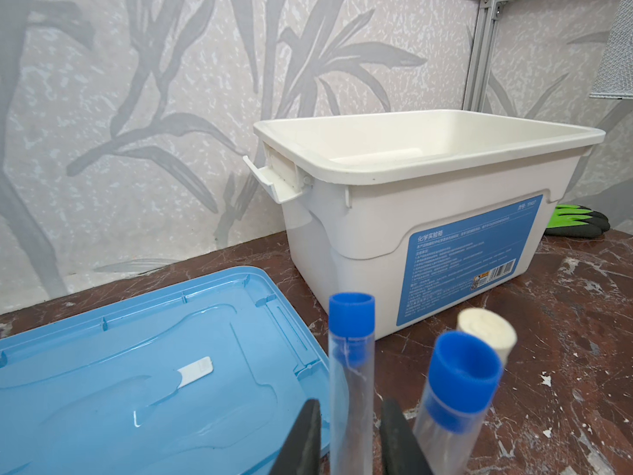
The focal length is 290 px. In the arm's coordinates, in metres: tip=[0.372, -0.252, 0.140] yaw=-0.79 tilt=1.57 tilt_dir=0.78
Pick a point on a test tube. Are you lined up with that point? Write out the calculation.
Test tube: at (351, 307)
Spot straight below the gripper: (349, 417)
Gap right in the picture ≈ 0.002 m
Gap up in the picture ≈ 0.011 m
Picture right, in the arm's axes = (cos(yaw), sin(yaw)) = (cos(-0.79), sin(-0.79)) = (0.704, -0.710)
Picture up, in the arm's axes = (-sin(yaw), cos(yaw)) = (0.710, 0.704)
Move = gap right × picture right + gap up × picture up = 0.002 × (0.704, -0.710) + 0.011 × (0.710, 0.704) = (0.009, 0.006) m
Target = tip + move = (0.372, -0.252) + (0.009, 0.006) = (0.381, -0.246) m
Distance to move = √(0.009² + 0.006²) = 0.011 m
Lined up (within 0.02 m)? 0.011 < 0.02, so yes
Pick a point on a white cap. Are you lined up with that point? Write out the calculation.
White cap: at (481, 317)
Spot straight below the gripper: (349, 417)
Gap right in the picture ≈ 0.039 m
Gap up in the picture ≈ 0.004 m
Picture right, in the arm's axes = (cos(yaw), sin(yaw)) = (cos(-0.79), sin(-0.79)) = (0.704, -0.710)
Picture up, in the arm's axes = (-sin(yaw), cos(yaw)) = (0.710, 0.704)
Move = gap right × picture right + gap up × picture up = 0.039 × (0.704, -0.710) + 0.004 × (0.710, 0.704) = (0.030, -0.025) m
Target = tip + move = (0.372, -0.252) + (0.030, -0.025) = (0.402, -0.277) m
Distance to move = √(0.030² + (-0.025)²) = 0.039 m
Lined up (within 0.02 m)? 0.039 ≥ 0.02, so no
